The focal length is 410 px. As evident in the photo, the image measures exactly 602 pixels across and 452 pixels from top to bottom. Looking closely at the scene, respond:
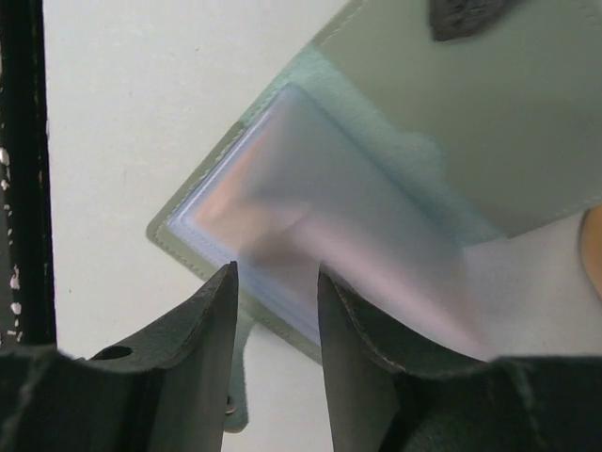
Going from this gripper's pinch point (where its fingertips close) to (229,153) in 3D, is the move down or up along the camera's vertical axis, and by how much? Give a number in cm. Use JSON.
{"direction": "up", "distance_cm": 4.4}

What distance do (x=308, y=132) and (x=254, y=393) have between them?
12.9cm

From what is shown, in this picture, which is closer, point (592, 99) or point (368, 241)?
point (592, 99)

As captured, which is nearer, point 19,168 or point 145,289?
point 19,168

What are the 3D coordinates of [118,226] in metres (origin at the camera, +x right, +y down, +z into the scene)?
(-0.074, 0.000, 0.161)

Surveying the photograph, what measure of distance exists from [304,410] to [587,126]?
169 millimetres

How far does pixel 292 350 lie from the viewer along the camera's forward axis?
0.190 m

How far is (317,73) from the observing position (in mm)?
141

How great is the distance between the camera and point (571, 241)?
0.593 ft

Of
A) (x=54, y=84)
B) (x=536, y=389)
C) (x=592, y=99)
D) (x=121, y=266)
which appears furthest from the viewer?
(x=121, y=266)

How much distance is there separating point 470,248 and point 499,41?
9.1 cm

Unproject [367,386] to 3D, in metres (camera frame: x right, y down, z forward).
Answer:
(0.011, 0.026, 0.067)

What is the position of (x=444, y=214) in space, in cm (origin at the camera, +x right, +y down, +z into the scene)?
(5.7, -0.5, 16.4)

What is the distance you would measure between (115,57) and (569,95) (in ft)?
0.473

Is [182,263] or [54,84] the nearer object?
[54,84]

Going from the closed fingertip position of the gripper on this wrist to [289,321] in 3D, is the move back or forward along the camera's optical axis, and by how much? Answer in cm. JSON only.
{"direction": "forward", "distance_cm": 3.2}

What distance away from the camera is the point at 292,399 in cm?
20.2

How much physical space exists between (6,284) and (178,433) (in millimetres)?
147

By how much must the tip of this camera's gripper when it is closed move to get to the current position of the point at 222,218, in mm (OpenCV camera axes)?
(-22, -20, 8)

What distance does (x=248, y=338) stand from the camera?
186 mm

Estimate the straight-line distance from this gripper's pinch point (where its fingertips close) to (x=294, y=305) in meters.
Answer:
0.032

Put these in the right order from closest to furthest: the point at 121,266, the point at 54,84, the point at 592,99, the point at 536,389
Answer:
the point at 536,389
the point at 592,99
the point at 54,84
the point at 121,266

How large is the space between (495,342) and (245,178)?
0.143 metres

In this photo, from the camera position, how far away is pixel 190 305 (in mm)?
101

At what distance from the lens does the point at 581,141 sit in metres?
0.126

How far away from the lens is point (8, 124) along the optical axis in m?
0.142

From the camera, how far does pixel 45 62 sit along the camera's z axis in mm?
138
